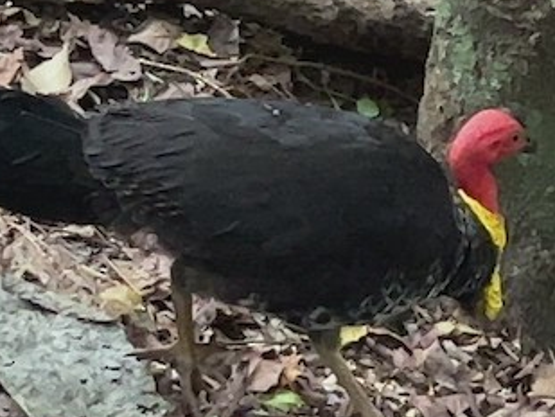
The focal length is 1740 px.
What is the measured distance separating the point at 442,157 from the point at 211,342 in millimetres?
655

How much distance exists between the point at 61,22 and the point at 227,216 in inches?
66.1

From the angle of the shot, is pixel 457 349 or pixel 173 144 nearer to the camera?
pixel 173 144

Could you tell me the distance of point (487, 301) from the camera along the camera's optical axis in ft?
11.0

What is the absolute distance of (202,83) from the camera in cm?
448

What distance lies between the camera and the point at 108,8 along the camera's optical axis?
4.68m

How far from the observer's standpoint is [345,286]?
3.11m

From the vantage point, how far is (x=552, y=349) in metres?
3.84

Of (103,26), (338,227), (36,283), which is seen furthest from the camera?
(103,26)

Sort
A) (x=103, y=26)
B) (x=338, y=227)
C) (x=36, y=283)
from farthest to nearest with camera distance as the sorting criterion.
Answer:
(x=103, y=26)
(x=36, y=283)
(x=338, y=227)

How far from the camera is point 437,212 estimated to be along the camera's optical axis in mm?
3158

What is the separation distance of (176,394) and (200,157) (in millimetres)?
561

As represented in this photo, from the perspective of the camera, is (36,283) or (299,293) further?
(36,283)

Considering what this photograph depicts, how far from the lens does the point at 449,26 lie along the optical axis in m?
3.76

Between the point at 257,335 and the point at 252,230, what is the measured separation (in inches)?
29.1

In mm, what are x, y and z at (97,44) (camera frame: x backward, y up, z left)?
(-4539, 425, 463)

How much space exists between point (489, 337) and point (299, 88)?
104cm

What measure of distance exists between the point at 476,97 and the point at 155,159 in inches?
35.0

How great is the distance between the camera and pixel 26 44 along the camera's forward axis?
14.8 feet

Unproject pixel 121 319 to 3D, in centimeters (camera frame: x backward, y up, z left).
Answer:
(-365, -23, 32)

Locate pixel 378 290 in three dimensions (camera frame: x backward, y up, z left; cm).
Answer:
(-313, -15, -18)

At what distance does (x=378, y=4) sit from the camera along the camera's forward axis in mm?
4529
